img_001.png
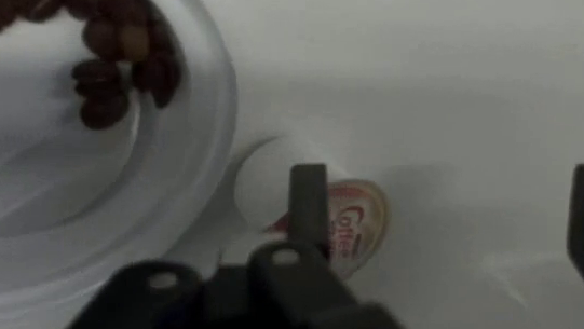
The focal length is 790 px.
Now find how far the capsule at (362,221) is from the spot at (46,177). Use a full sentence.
The distance of the spot at (46,177) from the capsule at (362,221) is about 74 millimetres.
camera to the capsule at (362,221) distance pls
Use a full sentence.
The capsule at (362,221) appears at a camera distance of 195 millimetres.
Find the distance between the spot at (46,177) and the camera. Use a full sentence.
The distance between the lens and the spot at (46,177) is 176 millimetres.
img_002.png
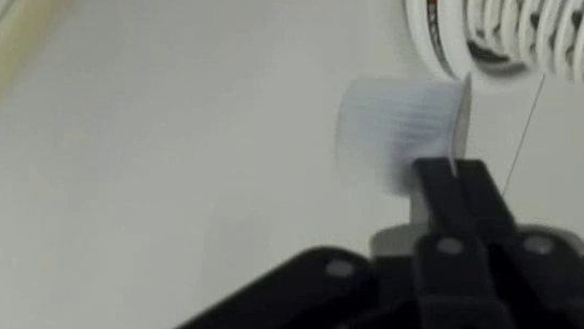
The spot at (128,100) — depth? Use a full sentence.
In this image, the depth of the spot at (128,100) is roughly 287 millimetres.
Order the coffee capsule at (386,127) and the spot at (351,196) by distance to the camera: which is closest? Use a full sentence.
Looking at the coffee capsule at (386,127) and the spot at (351,196), what sits nearer the lens is the coffee capsule at (386,127).
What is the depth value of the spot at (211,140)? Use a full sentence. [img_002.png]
The spot at (211,140) sits 332 millimetres from the camera.
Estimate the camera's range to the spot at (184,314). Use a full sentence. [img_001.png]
The distance from the camera to the spot at (184,314) comes out to 112 millimetres.
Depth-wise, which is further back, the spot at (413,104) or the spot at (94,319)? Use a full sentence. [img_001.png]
Looking at the spot at (413,104) and the spot at (94,319), the one further back is the spot at (413,104).
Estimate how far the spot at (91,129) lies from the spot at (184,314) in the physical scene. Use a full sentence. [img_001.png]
In the real scene, the spot at (184,314) and the spot at (91,129) are separated by 74 millimetres, point to point.
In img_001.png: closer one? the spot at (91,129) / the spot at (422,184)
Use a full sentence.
The spot at (91,129) and the spot at (422,184) differ in depth, and the closer of them is the spot at (91,129).
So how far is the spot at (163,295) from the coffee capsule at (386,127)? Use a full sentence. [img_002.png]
The distance of the spot at (163,295) from the coffee capsule at (386,127) is about 206 millimetres.
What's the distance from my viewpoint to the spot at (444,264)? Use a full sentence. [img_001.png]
The distance from the camera to the spot at (444,264) is 268 millimetres.
